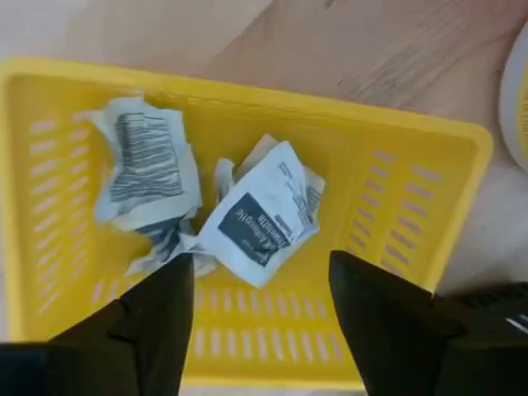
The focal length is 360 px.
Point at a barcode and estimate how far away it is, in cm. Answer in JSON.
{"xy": [149, 180], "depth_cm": 15.4}
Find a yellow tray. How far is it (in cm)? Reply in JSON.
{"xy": [400, 161], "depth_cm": 14.6}
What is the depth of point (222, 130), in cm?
15.7
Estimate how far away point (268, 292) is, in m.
0.187
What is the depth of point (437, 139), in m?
0.118
